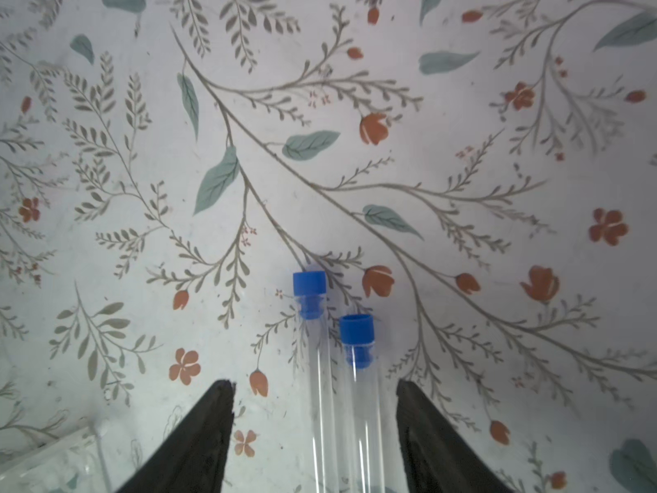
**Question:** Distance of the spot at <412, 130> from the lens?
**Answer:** 0.144 m from the camera.

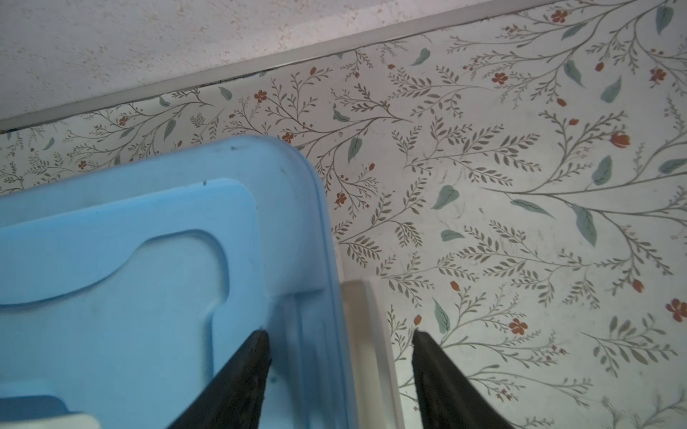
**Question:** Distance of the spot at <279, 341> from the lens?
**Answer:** 0.096 m from the camera.

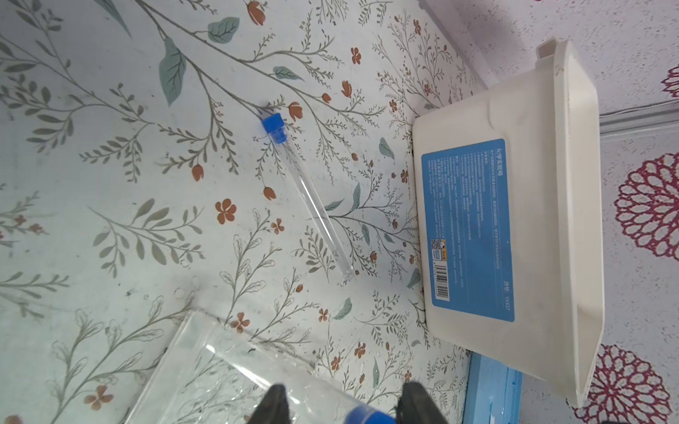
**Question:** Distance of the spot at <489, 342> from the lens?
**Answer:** 0.345 m from the camera.

